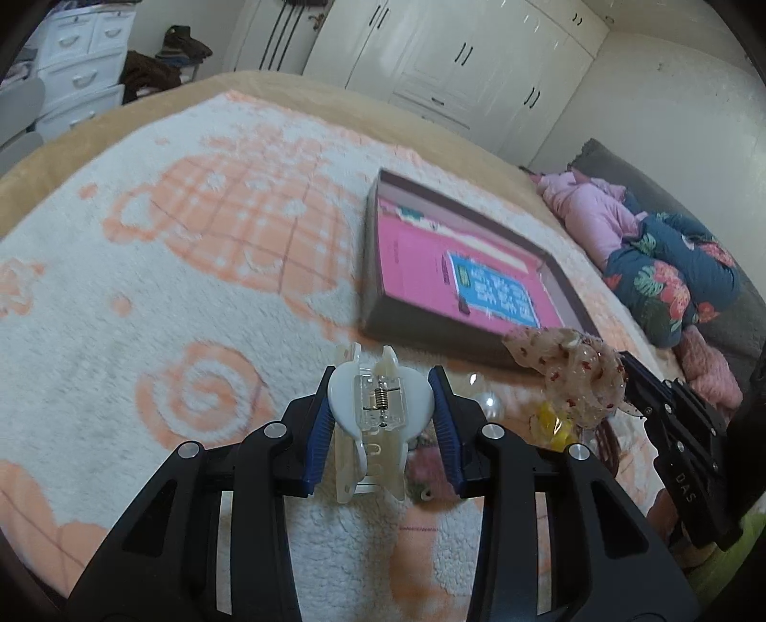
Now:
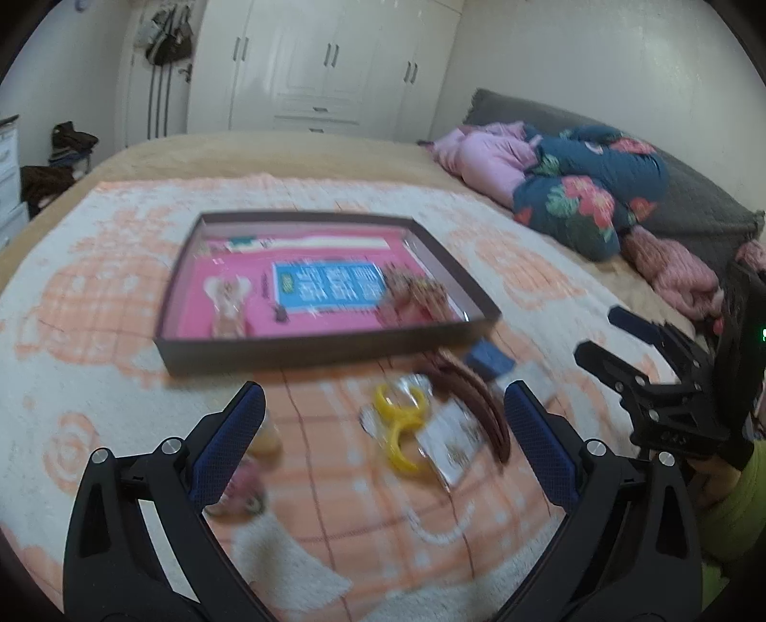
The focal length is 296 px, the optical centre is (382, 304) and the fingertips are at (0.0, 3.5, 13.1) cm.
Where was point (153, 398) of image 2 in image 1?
[345, 356]
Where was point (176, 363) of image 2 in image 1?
[381, 323]
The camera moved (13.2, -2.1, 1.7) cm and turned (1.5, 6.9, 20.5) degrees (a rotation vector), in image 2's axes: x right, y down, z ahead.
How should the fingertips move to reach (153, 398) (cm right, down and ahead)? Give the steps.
Same point in image 1: (345, 356)
Lens distortion: too large to triangulate
Estimated depth ≈ 15.6 cm
Right of the camera ≈ -16.3 cm
Down from the camera ≈ 6.7 cm
From the fingertips = (right, down, depth) - fingertips = (-16.3, 6.7, 15.6) - (0.0, 3.5, 13.1) = (-16.3, 3.2, 2.5) cm
Would closing now pinch that exact spot? no
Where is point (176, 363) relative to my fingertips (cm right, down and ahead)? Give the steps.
Same point in image 1: (381, 323)
Lens distortion: too large to triangulate
Estimated depth ≈ 17.2 cm
Right of the camera ≈ -14.9 cm
Down from the camera ≈ 4.2 cm
From the fingertips = (right, down, depth) - fingertips = (-14.9, 4.2, 17.2) - (0.0, 3.5, 13.1) = (-14.9, 0.7, 4.1) cm
Would closing now pinch that exact spot? no
